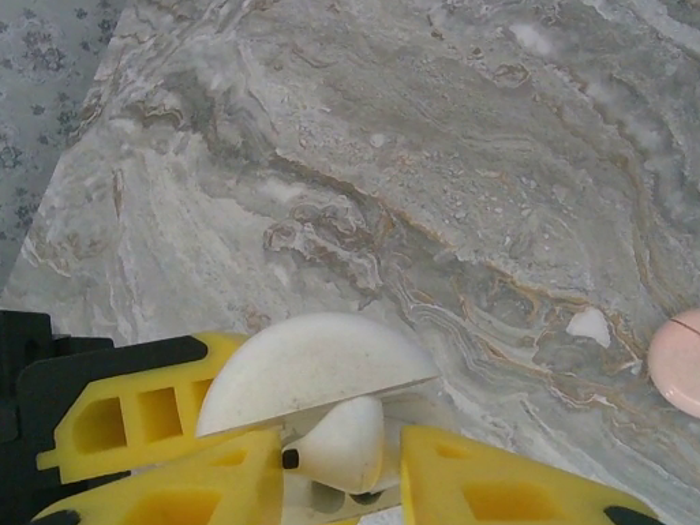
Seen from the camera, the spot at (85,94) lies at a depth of 23.7in.
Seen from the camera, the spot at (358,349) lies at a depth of 3.7in.
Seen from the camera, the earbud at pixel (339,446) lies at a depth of 3.5in.
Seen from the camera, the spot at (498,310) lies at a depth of 12.0in.
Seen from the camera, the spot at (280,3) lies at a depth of 17.3in.
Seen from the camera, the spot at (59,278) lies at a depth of 19.7in.
